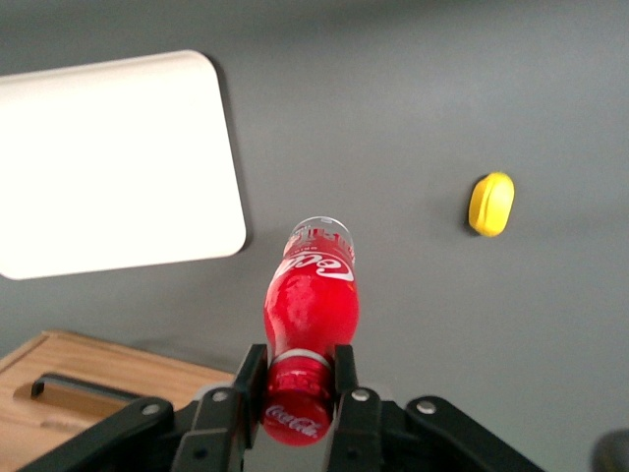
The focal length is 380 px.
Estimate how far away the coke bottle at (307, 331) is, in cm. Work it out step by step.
Real span ≈ 4.2 cm
Opposite edges: (265, 331), (355, 332)
Apparent span = √((355 − 265)² + (332 − 331)²) = 90 px
Depth = focal length × real span / apparent span = 380 × 4.2 / 90 = 17.7 cm
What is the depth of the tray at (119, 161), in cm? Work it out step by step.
Real span ≈ 27.3 cm
Opposite edges: (102, 63), (127, 267)
Apparent span = √((127 − 102)² + (267 − 63)²) = 206 px
Depth = focal length × real span / apparent span = 380 × 27.3 / 206 = 50.4 cm
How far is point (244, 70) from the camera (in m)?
0.470
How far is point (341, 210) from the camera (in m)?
0.520
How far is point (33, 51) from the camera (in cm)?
46.7
